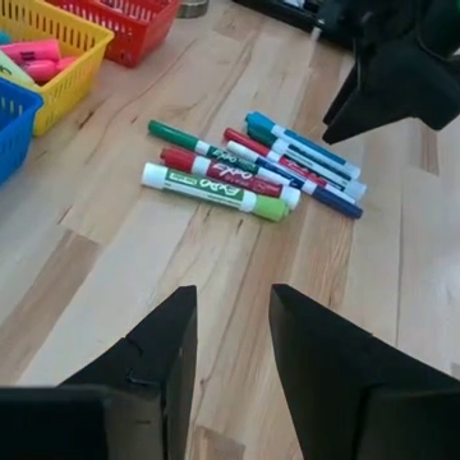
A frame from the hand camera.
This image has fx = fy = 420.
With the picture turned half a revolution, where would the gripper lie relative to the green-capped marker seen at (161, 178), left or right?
Left
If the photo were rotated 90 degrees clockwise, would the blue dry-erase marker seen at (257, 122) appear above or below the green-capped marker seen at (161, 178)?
Below
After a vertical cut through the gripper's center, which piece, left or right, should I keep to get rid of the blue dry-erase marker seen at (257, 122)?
Left
